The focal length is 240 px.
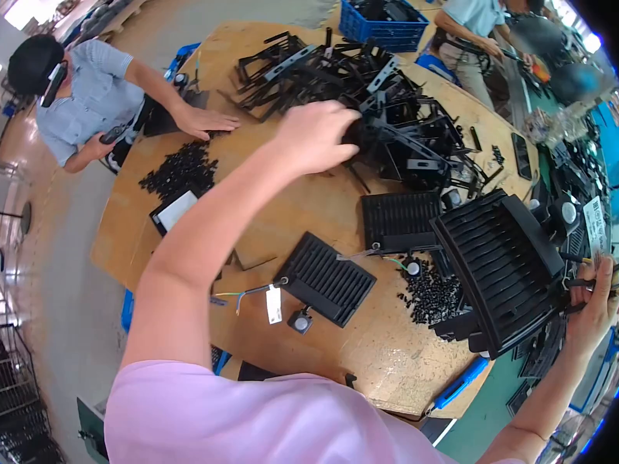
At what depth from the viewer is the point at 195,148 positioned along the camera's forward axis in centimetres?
52.0

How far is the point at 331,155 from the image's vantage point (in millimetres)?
294

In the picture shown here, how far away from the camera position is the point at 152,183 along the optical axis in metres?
0.510

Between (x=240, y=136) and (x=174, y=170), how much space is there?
18.2 centimetres

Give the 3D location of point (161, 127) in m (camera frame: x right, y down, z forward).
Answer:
(-0.390, -0.286, 0.505)

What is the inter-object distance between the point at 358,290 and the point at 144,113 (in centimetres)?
88.3

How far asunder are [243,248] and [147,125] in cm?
45.3

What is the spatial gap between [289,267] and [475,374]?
58.8cm

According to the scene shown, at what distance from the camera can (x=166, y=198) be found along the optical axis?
51.5 cm

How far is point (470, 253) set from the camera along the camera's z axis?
0.699ft

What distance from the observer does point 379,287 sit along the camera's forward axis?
49.8 centimetres

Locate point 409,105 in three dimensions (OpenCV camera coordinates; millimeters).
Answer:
(242, -296, 468)

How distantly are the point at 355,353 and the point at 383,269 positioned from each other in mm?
201

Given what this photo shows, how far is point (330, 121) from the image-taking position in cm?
29.0

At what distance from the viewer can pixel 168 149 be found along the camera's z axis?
1.714 ft

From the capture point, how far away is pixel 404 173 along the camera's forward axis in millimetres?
528

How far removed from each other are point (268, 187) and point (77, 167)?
74.5 centimetres

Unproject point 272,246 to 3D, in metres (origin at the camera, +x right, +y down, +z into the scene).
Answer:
(-0.079, 0.031, 0.504)
